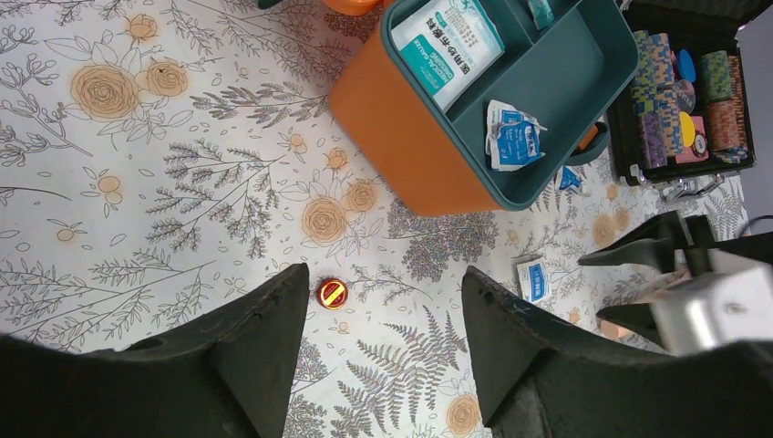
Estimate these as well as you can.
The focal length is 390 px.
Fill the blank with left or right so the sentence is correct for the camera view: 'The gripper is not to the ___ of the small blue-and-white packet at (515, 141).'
Right

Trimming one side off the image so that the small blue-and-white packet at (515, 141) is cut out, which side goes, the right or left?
Right

